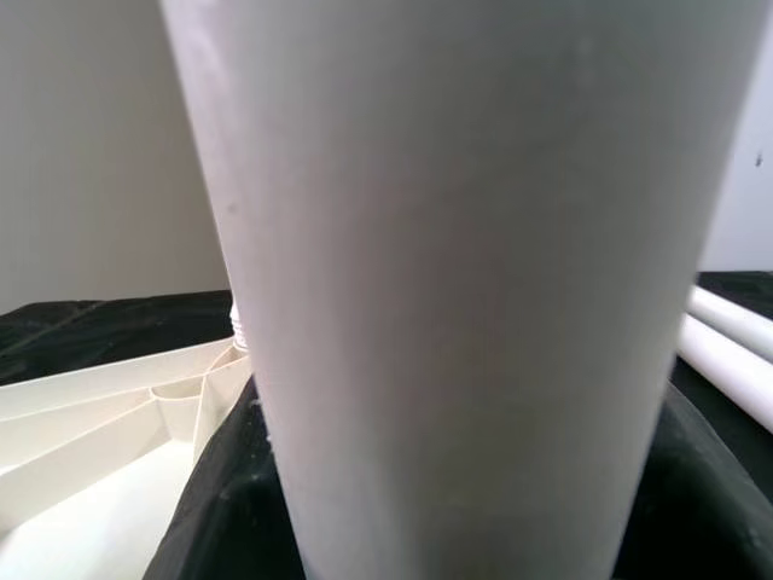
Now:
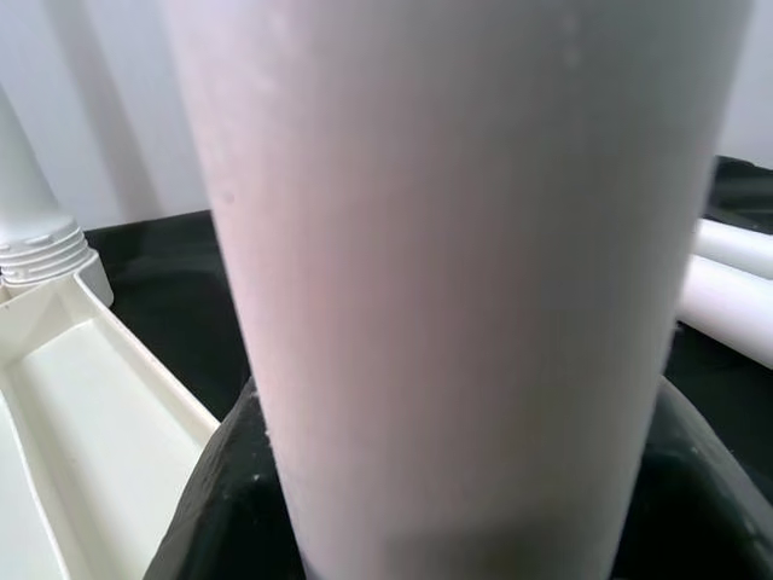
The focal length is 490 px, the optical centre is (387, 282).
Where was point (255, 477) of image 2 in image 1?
on the gripper
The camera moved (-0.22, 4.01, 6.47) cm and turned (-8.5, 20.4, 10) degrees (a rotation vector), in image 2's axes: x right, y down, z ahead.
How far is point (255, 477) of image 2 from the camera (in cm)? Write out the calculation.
In image 1: it moves with the camera, so can't triangulate
Depth ≈ 5.8 cm
